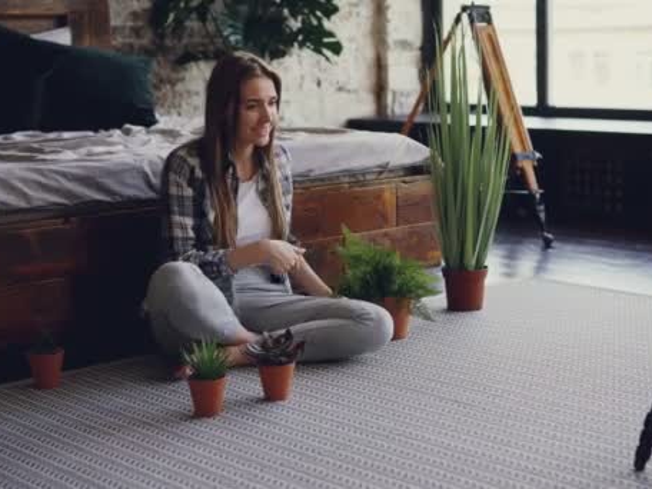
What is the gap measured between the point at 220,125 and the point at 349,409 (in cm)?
95

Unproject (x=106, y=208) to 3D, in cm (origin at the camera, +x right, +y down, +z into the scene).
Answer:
(-71, -12, 366)

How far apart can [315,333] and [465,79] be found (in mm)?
1114

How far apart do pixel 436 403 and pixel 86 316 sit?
1.21m

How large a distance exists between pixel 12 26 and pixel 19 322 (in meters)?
2.57

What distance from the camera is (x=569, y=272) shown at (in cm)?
470

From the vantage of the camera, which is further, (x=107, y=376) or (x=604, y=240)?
(x=604, y=240)

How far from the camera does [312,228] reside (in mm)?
4178

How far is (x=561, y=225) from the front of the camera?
19.9 ft

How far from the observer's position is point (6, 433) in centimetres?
291

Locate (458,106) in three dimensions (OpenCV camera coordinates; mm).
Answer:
(459, -479, 3919)

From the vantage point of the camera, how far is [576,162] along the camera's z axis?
621cm

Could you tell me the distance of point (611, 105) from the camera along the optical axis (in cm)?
656

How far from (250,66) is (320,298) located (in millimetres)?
726

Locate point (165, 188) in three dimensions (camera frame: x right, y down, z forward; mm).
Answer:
(-475, -167, 3359)

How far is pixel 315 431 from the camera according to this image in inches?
110

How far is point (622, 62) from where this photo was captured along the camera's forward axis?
6.49 metres

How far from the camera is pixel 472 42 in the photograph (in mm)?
5556

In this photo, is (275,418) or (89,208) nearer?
(275,418)

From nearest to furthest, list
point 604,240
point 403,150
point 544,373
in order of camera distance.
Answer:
point 544,373 → point 403,150 → point 604,240

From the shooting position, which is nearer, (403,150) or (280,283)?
(280,283)

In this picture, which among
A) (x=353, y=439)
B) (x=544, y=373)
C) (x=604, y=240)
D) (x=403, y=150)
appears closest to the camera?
(x=353, y=439)

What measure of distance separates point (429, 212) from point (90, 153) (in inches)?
56.6
